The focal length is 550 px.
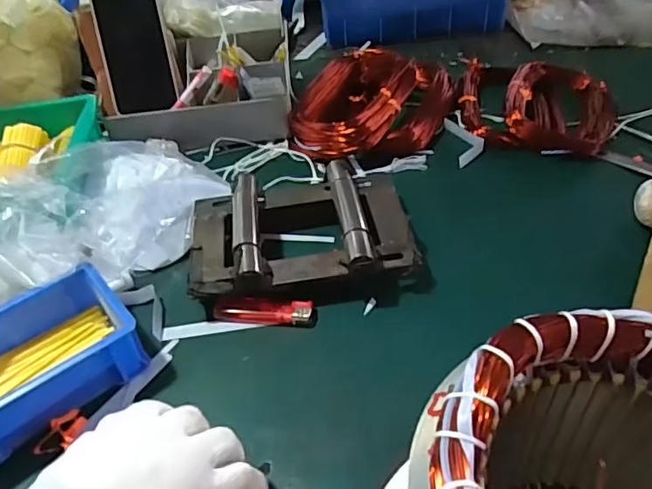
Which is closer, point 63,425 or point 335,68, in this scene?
point 63,425

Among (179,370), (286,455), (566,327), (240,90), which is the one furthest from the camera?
(240,90)

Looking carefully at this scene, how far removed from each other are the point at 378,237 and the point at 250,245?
11.4 cm

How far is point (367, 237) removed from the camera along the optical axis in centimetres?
46.6

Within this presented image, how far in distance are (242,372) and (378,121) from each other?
0.324 m

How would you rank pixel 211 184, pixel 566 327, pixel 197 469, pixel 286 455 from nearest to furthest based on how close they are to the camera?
1. pixel 566 327
2. pixel 197 469
3. pixel 286 455
4. pixel 211 184

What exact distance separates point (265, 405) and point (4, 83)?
536 millimetres

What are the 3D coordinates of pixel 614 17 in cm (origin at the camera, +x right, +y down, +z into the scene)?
(43.0, -33.9, 81.5)

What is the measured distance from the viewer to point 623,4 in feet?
2.777

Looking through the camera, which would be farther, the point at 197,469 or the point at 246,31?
the point at 246,31

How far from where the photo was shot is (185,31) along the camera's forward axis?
0.683 metres

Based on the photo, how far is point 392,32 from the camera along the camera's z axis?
86.8 centimetres

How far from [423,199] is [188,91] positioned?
29.2 centimetres

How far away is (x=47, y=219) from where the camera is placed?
498 mm

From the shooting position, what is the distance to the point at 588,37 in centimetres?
82.6

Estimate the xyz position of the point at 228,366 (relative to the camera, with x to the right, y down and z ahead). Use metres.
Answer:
(-0.077, 0.096, 0.436)

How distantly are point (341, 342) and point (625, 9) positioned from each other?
0.733 m

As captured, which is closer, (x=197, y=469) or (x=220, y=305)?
(x=197, y=469)

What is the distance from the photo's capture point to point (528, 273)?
0.549 metres

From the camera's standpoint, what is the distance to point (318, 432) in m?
0.396

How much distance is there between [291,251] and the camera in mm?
533

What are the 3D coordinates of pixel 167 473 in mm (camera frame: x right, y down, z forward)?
(-83, 120, 291)

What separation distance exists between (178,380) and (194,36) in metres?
0.450
